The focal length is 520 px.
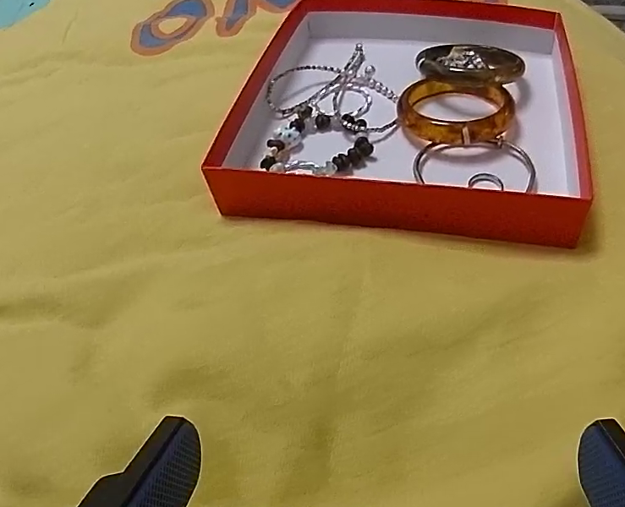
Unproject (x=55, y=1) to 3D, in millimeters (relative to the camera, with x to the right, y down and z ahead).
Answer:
(-376, -356, 616)

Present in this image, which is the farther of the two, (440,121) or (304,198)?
(440,121)

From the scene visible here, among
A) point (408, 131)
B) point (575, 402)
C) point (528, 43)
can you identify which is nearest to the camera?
point (575, 402)

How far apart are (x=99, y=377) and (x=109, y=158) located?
17.3 cm

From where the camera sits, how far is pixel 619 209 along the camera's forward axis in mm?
257

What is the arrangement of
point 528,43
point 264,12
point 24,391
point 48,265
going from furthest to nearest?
point 264,12
point 528,43
point 48,265
point 24,391

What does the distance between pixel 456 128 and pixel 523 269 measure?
0.317ft

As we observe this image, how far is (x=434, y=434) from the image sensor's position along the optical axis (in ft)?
0.650

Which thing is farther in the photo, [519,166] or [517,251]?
[519,166]

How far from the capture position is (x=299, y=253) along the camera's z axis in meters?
0.263

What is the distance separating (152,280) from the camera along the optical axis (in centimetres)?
26.8

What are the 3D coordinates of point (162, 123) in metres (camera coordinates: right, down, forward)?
(-0.110, -0.094, 0.361)

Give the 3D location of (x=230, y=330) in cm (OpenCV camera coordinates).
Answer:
(-3.8, 3.5, 23.8)

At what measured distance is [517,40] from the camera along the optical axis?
1.178 ft

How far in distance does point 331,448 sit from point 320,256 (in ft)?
0.319

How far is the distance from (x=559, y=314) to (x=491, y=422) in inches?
2.49

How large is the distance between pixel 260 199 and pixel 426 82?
144 mm

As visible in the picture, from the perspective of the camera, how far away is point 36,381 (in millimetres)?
234

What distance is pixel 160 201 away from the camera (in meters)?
0.310

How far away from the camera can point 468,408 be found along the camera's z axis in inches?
7.95

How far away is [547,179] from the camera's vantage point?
28.1cm

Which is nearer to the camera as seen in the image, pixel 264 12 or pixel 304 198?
pixel 304 198

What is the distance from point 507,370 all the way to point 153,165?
0.821ft
